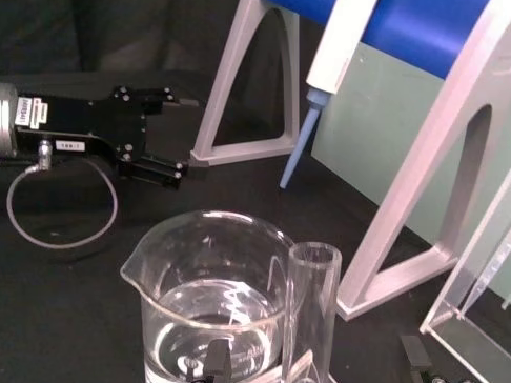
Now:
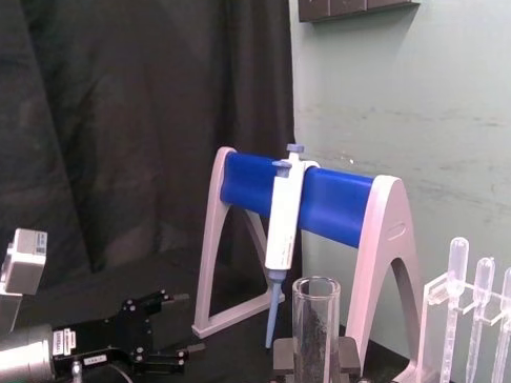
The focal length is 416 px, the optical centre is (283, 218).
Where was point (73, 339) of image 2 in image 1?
[43, 112]
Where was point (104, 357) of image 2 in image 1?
[82, 145]
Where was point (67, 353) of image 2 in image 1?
[35, 126]
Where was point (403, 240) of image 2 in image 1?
[505, 82]
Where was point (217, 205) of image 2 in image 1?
[252, 3]
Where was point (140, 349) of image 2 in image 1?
[129, 147]
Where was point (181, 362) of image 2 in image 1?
[177, 175]
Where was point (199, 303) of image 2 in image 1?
[204, 125]
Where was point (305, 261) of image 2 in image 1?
[320, 125]
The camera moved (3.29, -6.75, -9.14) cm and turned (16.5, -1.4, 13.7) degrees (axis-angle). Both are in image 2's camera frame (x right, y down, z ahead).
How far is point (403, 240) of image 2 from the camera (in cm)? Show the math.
In image 1: (505, 82)
Lens distortion: small
With the camera's turn undone = (505, 82) rotated by (-16.5, 1.4, -13.7) degrees = (480, 158)
Shift in y = 158 − 240 = -82 px
Pixels from centre = 158 − 218 = -60 px
Depth = (focal length × move down − pixels from centre × move ahead) ÷ shift = (416 × (-6.75) − (-60) × (-9.14)) ÷ (-82) = (-2808 − 548.4) ÷ (-82) = -3356.4 ÷ (-82) = 40.9 cm
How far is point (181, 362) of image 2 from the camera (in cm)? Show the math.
In image 1: (177, 175)
Lens distortion: small
With the camera's turn undone = (177, 175) rotated by (-16.5, 1.4, -13.7) degrees = (193, 320)
Shift in y = 320 − 362 = -42 px
Pixels from centre = 320 − 218 = 102 px
Depth = (focal length × move down − pixels from centre × move ahead) ÷ shift = (416 × (-6.75) − 102 × (-9.14)) ÷ (-42) = (-2808 − (-932.28)) ÷ (-42) = -1875.72 ÷ (-42) = 44.7 cm
